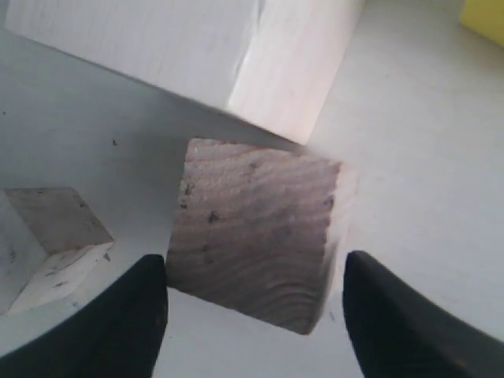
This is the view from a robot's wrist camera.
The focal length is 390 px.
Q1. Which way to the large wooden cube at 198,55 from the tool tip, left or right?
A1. Left

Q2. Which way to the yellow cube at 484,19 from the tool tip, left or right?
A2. Right

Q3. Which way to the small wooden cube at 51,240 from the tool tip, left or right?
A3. Left

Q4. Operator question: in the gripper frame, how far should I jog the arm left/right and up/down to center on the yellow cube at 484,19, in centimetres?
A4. Right 7.4 centimetres and up 7.6 centimetres

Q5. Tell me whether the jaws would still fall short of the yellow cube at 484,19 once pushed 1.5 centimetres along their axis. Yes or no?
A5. Yes

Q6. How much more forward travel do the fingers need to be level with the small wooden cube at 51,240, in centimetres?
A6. 4.4 centimetres

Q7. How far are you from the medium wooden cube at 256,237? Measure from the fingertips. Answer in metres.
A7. 0.017 metres

